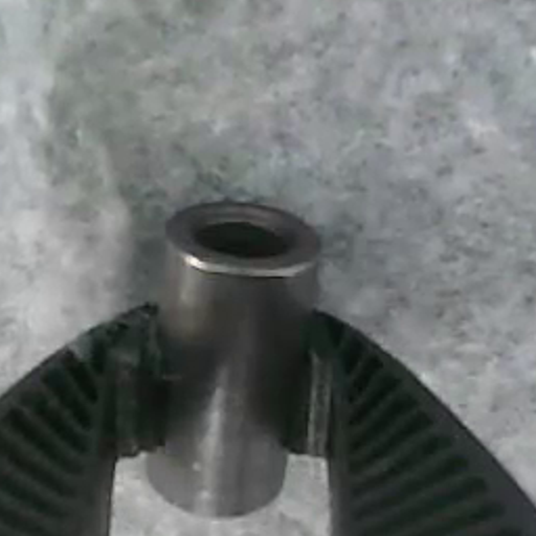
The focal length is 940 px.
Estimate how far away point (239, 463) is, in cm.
11.6
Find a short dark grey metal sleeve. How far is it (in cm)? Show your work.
Location: (246, 390)
Edge pixels: (215, 516), (247, 203)
Size in pixels = sqrt((247 - 215)**2 + (516 - 203)**2) = 315 px
Real size ~ 3.9 cm
Distance from the camera = focal length * real size / size in pixels = 940 * 3.9 / 315 = 11.6 cm
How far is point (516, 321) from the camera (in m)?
0.126
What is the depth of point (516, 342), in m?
0.127
